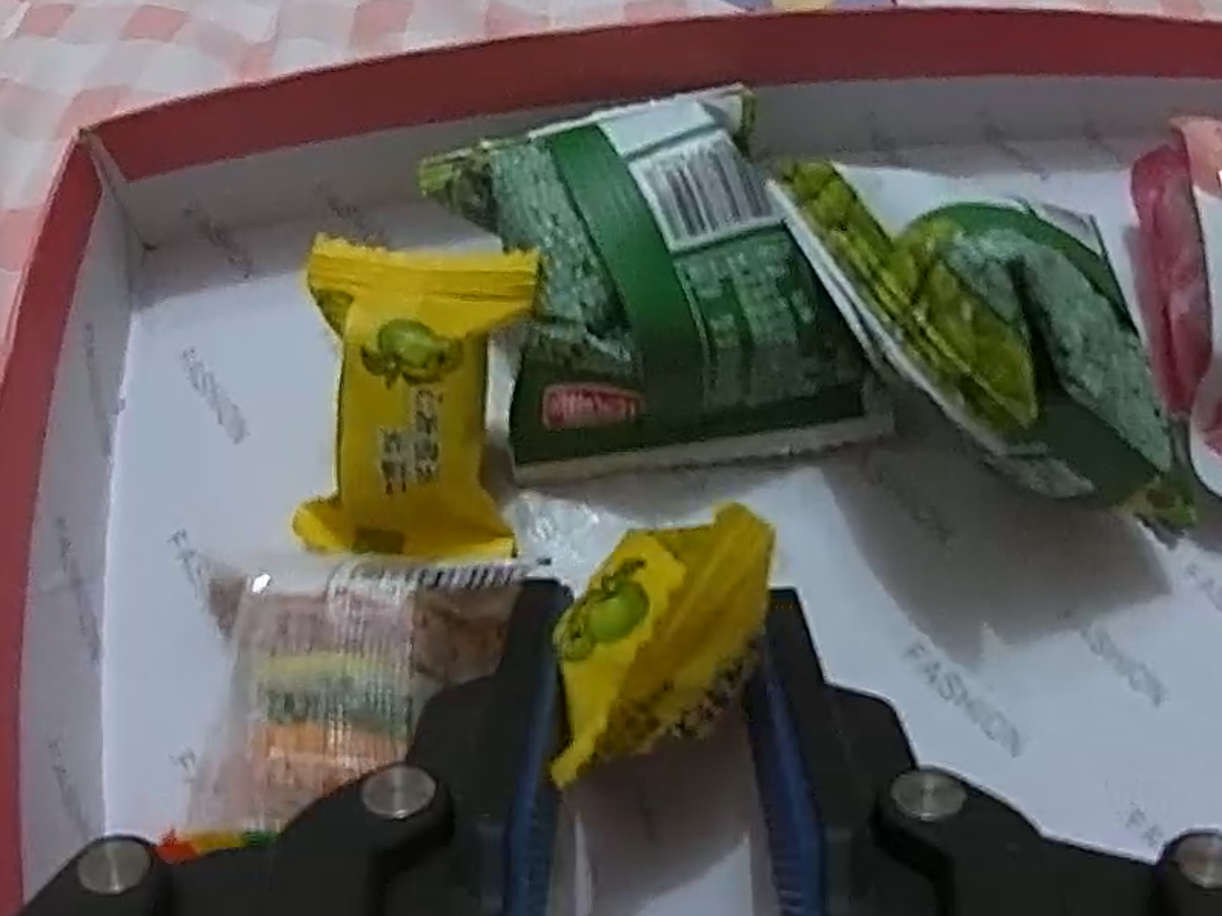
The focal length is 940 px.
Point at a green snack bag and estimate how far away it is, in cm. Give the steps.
Location: (683, 331)
Edge pixels: (592, 115), (707, 459)
Size in pixels = √((707 − 592)² + (459 − 115)²) = 363 px
Actual size ≈ 5.4 cm
Depth = focal length × actual size / size in pixels = 940 × 5.4 / 363 = 14.0 cm
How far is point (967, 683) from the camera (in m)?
0.126
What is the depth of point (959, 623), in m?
0.131
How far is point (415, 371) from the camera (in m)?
0.121
